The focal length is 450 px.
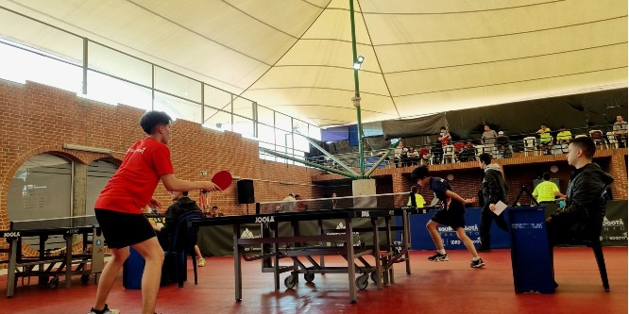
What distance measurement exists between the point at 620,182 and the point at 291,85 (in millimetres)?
12997

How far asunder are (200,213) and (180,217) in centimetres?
41

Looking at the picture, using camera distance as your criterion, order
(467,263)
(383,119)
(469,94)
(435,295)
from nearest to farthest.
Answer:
(435,295) < (467,263) < (469,94) < (383,119)

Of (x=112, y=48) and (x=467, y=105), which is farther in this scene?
(x=467, y=105)

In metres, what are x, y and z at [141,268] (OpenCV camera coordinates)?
(-2.44, 1.57, 6.33)

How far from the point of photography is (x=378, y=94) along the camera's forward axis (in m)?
19.4

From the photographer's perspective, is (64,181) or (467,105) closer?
(64,181)

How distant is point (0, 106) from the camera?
960 cm

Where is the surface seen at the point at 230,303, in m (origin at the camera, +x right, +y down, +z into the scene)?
(-0.89, 1.56, 4.79)

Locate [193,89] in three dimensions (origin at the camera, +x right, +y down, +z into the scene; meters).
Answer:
(-4.20, -2.35, 15.53)

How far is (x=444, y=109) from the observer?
21172 mm

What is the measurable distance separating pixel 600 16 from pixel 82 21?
14.5 meters

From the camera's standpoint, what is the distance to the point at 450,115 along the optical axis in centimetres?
2070

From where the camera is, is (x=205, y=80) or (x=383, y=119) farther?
(x=383, y=119)

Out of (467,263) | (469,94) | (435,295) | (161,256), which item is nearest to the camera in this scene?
(161,256)

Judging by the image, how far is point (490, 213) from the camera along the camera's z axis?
7859 mm

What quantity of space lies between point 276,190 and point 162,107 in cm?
675

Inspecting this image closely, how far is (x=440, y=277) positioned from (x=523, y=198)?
15076mm

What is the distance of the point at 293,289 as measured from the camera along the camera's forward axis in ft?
18.4

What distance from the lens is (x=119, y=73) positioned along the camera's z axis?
43.3ft

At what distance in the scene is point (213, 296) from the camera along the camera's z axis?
534cm

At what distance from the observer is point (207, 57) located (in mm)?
14648

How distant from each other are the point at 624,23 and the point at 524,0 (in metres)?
3.65
